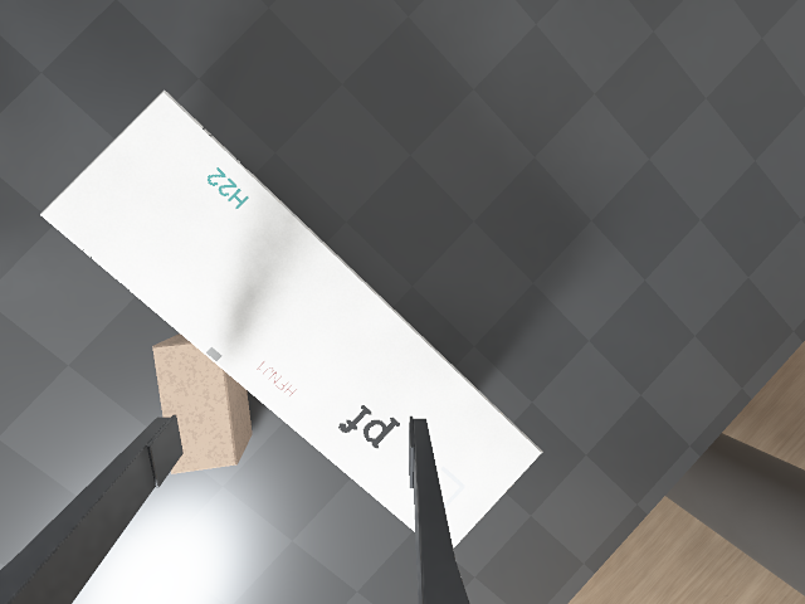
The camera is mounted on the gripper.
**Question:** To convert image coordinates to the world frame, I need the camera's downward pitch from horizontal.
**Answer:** 80°

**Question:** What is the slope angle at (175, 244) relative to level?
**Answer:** 0°

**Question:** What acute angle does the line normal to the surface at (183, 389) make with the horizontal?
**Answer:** 90°

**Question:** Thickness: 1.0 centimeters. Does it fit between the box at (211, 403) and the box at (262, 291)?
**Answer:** no

